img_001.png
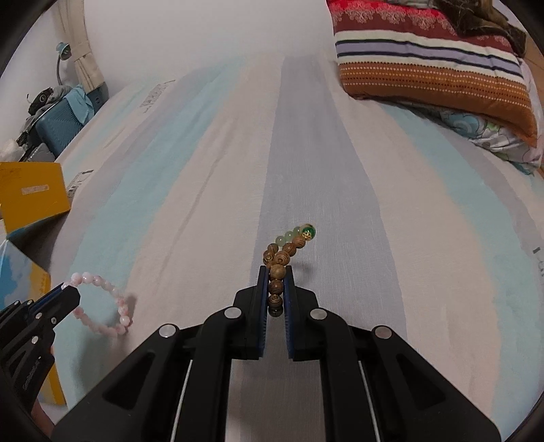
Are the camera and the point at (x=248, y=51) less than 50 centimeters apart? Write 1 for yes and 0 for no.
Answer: 0
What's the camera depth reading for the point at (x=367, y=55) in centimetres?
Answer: 40.1 centimeters
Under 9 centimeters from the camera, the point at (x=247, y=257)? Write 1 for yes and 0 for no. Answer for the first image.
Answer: 0
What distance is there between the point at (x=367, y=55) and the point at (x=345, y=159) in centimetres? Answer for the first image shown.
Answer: 39.4 centimeters
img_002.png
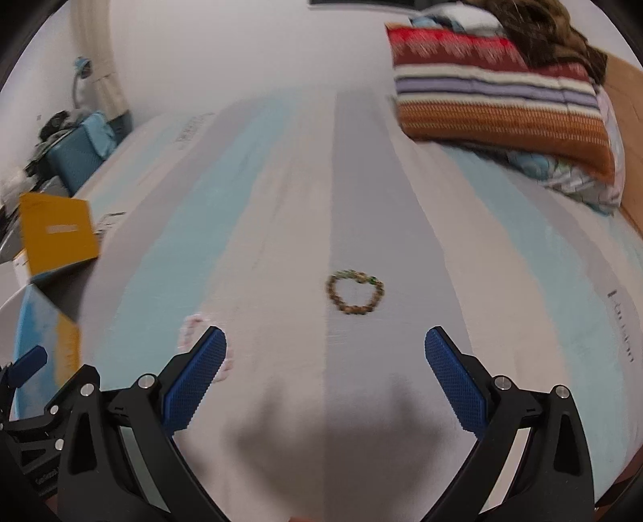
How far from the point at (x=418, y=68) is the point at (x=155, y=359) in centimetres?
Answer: 80.8 centimeters
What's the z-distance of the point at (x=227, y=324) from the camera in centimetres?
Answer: 24.2 centimeters
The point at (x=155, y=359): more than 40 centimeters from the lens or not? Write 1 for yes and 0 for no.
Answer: 0
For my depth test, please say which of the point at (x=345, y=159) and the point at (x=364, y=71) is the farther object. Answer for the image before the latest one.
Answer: The point at (x=364, y=71)
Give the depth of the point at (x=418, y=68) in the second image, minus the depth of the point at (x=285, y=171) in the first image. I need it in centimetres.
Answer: 18.2 centimeters
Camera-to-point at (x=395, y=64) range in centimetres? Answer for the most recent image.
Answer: 52.3 centimeters
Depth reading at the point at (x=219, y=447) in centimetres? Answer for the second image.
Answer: 15.7 centimeters
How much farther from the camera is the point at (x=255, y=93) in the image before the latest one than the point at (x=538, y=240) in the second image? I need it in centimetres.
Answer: 20.3 centimeters
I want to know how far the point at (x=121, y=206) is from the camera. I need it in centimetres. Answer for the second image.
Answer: 44.4 centimeters
